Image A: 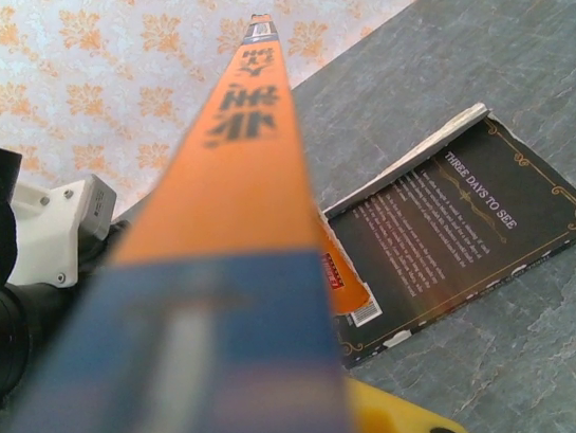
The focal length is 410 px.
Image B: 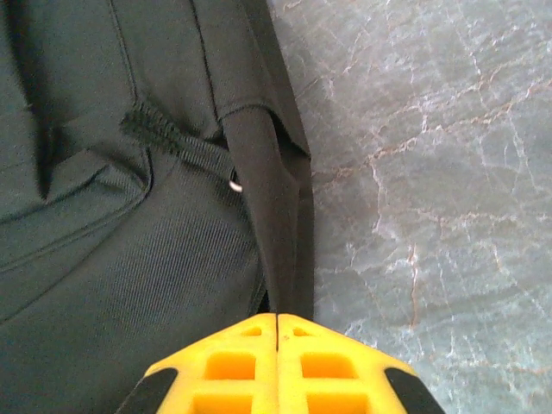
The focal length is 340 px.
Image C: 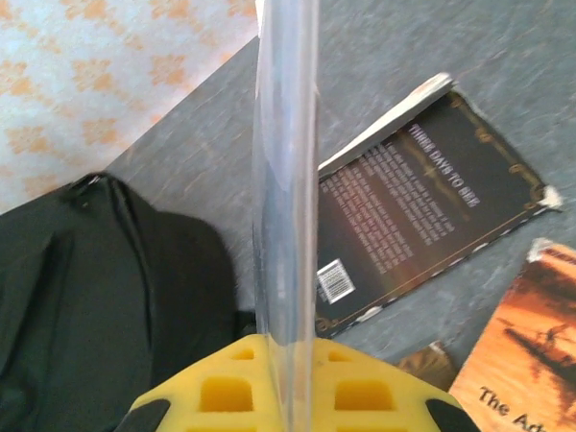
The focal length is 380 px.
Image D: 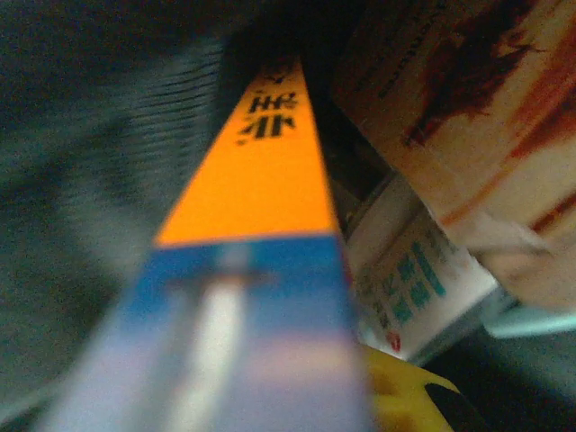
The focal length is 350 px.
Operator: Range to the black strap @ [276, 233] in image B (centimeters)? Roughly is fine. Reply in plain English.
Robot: The camera is separated from the black strap @ [276, 233] in image B by 13 cm.
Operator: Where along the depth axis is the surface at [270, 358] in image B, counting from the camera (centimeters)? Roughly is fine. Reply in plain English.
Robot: The surface at [270, 358] in image B is at a depth of 7 cm.
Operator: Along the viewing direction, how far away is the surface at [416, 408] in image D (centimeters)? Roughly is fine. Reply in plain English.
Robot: The distance between the lens and the surface at [416, 408] in image D is 6 cm.
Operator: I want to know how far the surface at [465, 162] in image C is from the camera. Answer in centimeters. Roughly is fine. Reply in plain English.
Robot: The depth of the surface at [465, 162] in image C is 29 cm.
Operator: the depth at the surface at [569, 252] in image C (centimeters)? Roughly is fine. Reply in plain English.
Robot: The camera depth at the surface at [569, 252] in image C is 23 cm.
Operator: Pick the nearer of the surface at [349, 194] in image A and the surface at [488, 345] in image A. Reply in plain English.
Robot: Comparing the surface at [349, 194] in image A with the surface at [488, 345] in image A, the nearer to the camera is the surface at [488, 345] in image A.
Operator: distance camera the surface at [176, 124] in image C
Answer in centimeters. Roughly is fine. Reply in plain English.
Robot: Along the camera's viewing axis, the surface at [176, 124] in image C is 53 cm out.
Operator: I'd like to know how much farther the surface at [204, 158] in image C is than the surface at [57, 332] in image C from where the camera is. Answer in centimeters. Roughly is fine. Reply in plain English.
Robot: Seen from the camera, the surface at [204, 158] in image C lies further off than the surface at [57, 332] in image C by about 11 cm.
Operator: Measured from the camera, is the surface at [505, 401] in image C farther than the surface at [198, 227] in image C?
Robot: no
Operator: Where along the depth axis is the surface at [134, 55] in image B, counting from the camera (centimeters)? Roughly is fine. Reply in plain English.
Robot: Measured from the camera, the surface at [134, 55] in image B is 16 cm away.
